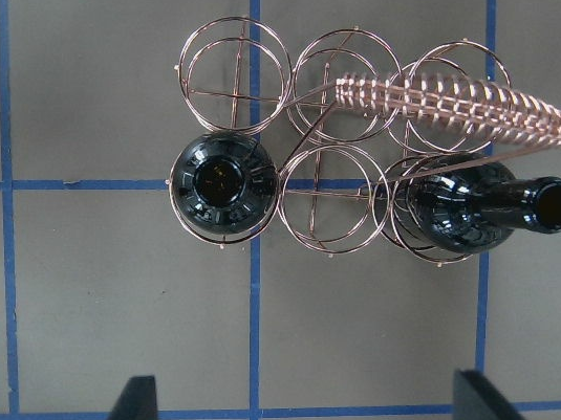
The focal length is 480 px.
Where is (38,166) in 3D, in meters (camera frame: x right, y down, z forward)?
(-0.237, -0.043, 0.467)

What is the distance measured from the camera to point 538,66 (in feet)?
1.611

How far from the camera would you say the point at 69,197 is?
47.2 cm

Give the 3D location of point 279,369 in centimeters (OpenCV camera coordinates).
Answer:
(-0.1, 16.4, 50.2)

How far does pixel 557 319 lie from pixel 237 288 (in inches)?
13.32

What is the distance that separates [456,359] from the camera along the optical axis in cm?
51.4

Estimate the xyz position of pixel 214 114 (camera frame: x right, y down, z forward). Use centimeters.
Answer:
(-6.5, -9.4, 47.5)

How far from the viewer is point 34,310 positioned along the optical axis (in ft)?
1.575

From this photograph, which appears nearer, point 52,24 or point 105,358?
point 52,24

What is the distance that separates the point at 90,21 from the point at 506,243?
47.1cm

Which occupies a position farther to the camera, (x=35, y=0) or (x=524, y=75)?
(x=524, y=75)

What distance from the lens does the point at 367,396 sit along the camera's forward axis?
51.1 cm

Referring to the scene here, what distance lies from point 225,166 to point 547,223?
0.163 metres

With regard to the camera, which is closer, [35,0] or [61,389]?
[35,0]

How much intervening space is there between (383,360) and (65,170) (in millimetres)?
375

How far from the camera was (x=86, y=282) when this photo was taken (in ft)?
1.578

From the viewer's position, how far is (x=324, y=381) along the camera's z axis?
507mm

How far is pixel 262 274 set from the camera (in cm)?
49.2

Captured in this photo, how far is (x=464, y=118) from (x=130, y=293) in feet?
1.317

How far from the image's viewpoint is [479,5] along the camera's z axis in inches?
18.94

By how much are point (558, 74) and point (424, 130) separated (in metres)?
0.149
